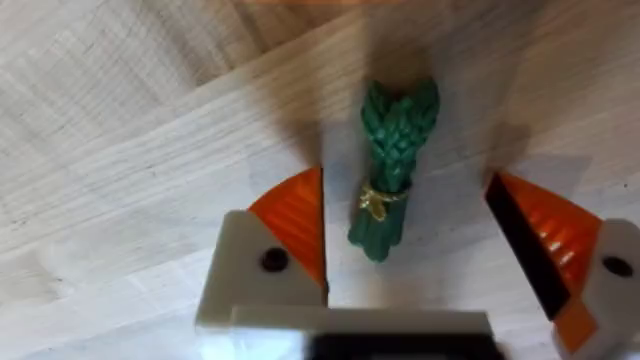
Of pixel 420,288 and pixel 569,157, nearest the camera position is pixel 569,157.
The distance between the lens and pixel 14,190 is eight inches.
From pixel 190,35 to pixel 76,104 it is three inches.
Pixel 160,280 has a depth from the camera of ten inches.
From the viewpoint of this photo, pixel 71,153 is eight inches away.
